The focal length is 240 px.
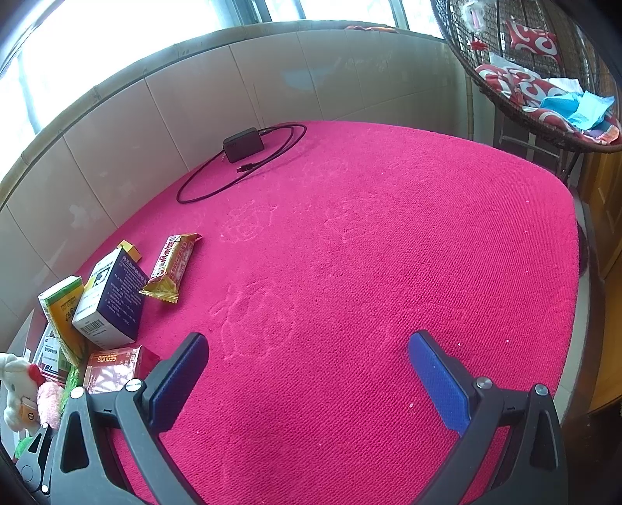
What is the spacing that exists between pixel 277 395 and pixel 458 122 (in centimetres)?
189.4

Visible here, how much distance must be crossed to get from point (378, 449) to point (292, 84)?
0.679 m

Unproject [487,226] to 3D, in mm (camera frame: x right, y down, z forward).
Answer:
(134, -28, 141)

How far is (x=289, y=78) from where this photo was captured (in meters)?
0.471

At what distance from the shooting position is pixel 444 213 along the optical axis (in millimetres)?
162

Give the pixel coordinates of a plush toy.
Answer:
(19,384)

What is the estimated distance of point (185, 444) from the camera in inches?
3.84

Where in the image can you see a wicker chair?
(544, 77)

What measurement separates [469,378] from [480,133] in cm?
191.6

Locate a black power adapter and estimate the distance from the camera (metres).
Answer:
[243, 143], 0.361 metres

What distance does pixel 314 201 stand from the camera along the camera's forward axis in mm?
219

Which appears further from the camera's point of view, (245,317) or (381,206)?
(381,206)

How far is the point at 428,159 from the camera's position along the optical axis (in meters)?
0.222

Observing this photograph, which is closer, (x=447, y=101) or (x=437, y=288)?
(x=437, y=288)

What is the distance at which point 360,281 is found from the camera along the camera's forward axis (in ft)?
0.477

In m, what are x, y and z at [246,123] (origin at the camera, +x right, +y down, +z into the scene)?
(-0.142, -0.323, 0.471)

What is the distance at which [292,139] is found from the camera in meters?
0.374

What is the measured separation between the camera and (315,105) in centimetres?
55.9

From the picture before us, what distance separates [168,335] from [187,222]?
165 millimetres

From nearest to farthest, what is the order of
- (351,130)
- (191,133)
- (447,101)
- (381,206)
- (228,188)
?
(381,206) < (228,188) < (351,130) < (191,133) < (447,101)
